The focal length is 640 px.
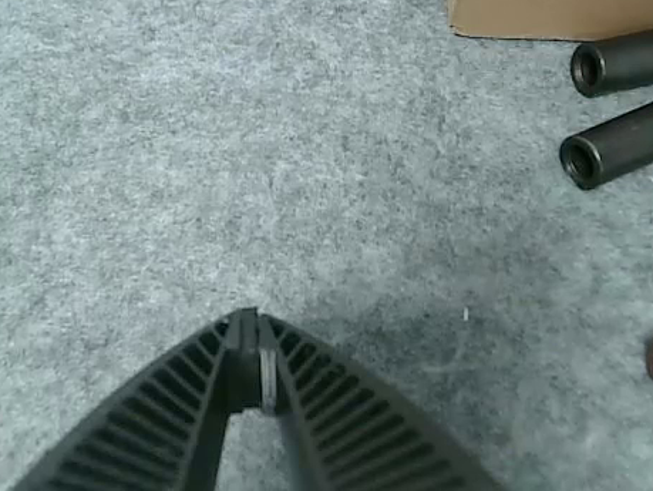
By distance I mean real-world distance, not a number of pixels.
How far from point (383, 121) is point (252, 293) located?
75mm

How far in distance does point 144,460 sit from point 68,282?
0.11 metres

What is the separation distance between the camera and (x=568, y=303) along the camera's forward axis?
7.50 inches

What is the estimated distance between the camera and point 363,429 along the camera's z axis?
94 mm

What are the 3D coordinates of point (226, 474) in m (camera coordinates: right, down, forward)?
(-0.026, 0.058, 0.166)

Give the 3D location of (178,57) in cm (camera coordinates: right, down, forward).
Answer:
(-5.3, -6.7, 22.4)

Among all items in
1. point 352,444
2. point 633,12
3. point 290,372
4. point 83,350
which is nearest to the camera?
point 352,444

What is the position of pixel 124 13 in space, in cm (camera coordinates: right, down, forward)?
(-7.5, -8.6, 23.2)

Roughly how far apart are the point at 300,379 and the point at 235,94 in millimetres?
135

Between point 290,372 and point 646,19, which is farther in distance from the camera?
point 646,19

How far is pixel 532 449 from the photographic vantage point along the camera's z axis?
173mm

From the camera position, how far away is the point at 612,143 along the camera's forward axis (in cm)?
19.7

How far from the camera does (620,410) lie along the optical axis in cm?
17.8

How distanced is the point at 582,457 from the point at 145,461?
0.422ft

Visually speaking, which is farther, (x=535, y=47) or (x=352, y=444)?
(x=535, y=47)

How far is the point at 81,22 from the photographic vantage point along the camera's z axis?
229 mm

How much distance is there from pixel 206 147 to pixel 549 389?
126mm

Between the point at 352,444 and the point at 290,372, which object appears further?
the point at 290,372

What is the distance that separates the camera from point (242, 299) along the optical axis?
0.19m

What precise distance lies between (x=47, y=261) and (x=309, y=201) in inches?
3.17

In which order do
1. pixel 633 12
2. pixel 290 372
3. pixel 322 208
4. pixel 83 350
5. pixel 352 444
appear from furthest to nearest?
1. pixel 633 12
2. pixel 322 208
3. pixel 83 350
4. pixel 290 372
5. pixel 352 444

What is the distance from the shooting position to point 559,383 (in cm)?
18.1

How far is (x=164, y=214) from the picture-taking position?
0.20m
